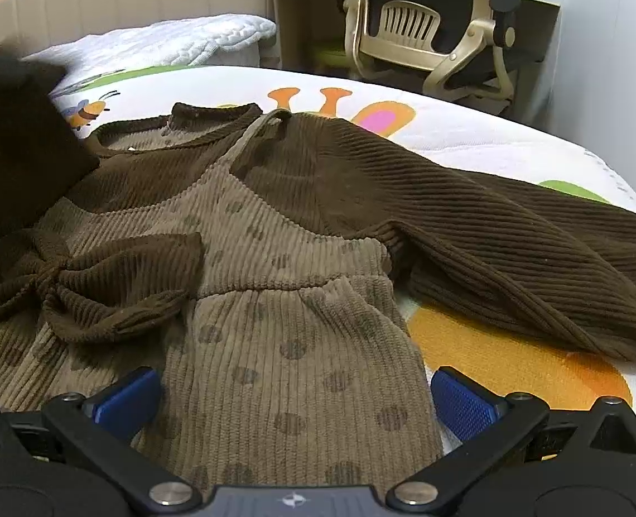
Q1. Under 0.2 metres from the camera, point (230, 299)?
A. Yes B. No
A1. A. Yes

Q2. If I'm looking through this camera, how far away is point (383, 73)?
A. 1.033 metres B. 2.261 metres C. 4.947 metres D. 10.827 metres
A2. A. 1.033 metres

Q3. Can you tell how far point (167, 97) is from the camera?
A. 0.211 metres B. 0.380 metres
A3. B. 0.380 metres

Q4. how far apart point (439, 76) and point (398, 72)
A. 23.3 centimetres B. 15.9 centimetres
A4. B. 15.9 centimetres

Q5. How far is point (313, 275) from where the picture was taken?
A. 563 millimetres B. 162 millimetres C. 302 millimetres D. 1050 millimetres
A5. B. 162 millimetres

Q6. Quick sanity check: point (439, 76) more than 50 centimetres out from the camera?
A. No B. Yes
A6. B. Yes

